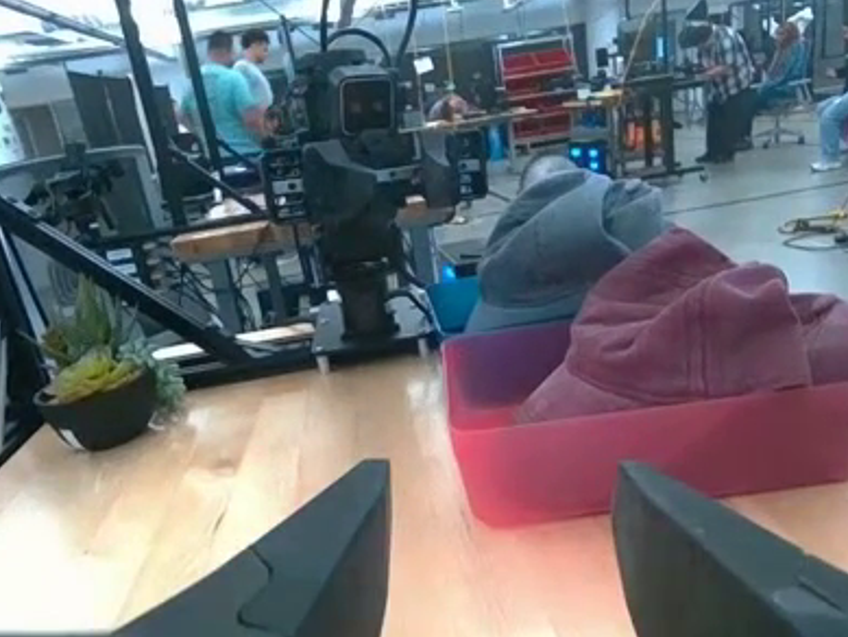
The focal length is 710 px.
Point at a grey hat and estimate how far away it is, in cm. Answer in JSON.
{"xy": [580, 219], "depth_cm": 52.8}
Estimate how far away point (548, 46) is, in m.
4.208
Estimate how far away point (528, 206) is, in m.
0.578
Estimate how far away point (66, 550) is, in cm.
47.9
